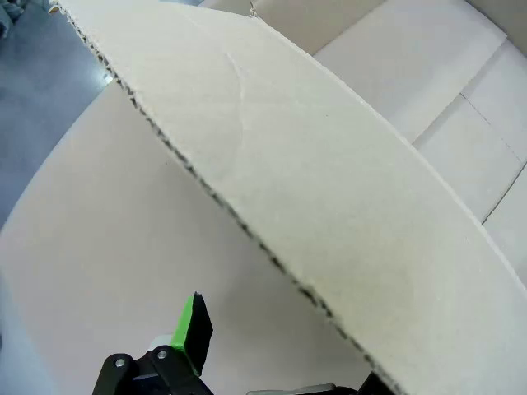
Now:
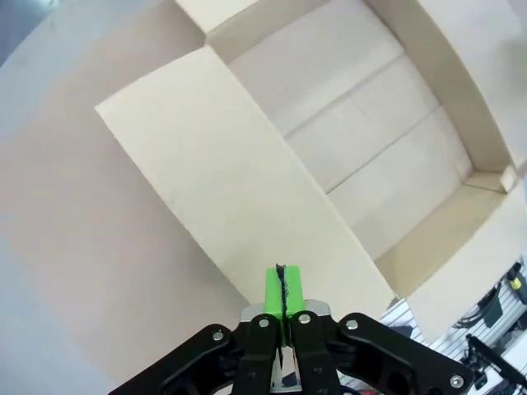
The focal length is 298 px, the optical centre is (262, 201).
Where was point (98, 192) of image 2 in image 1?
[121, 257]
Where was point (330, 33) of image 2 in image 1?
[419, 24]
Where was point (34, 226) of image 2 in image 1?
[49, 294]
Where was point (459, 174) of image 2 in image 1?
out of view
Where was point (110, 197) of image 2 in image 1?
[137, 264]
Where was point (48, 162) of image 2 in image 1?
[65, 215]
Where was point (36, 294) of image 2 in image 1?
[52, 374]
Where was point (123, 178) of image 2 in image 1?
[154, 238]
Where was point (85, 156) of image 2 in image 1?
[106, 208]
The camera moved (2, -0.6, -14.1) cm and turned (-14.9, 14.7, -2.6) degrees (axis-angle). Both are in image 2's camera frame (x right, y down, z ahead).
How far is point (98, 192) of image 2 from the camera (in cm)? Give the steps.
Match in image 1: (121, 257)
Lens distortion: too large to triangulate
Estimated depth ≈ 38.0 cm
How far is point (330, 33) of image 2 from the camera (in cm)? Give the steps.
Match in image 1: (419, 24)
Lens distortion: too large to triangulate
Estimated depth ≈ 36.5 cm
